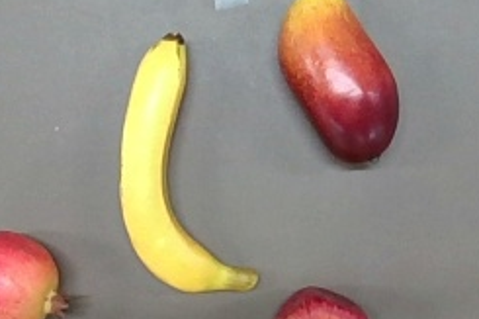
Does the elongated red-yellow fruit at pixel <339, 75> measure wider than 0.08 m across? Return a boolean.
False
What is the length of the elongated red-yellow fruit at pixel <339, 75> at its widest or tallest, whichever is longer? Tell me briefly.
Maybe 0.114 m.
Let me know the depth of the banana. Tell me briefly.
Looks like 0.537 m.
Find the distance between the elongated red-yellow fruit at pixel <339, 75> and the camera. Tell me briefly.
About 0.490 m from the camera.
